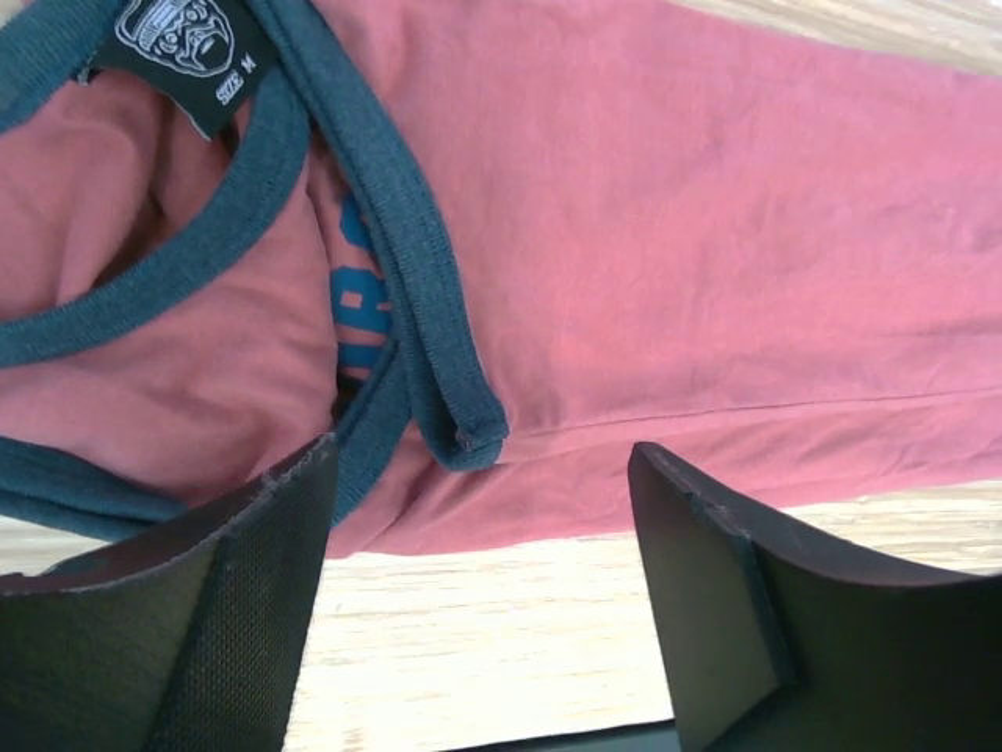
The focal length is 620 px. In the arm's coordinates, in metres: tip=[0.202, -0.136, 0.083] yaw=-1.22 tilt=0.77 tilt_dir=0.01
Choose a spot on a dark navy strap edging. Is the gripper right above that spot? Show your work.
Dark navy strap edging: at (457, 411)
Where the gripper would land: (452, 422)
Gap right in the image ≈ 0.002 m
Gap up in the image ≈ 0.003 m
Image right, in the arm's axes = (cos(yaw), sin(yaw)) = (cos(-1.22), sin(-1.22)) = (0.344, -0.939)
Image up, in the arm's axes = (-sin(yaw), cos(yaw)) = (0.939, 0.344)
Move = gap right × image right + gap up × image up = 0.002 × (0.344, -0.939) + 0.003 × (0.939, 0.344) = (0.004, -0.001) m
New position = tip + move = (0.202, -0.136) + (0.004, -0.001) = (0.206, -0.137) m
Length of the move = √(0.004² + (-0.001)²) = 0.004 m
Lined up (within 0.02 m)? 0.004 < 0.02, so yes
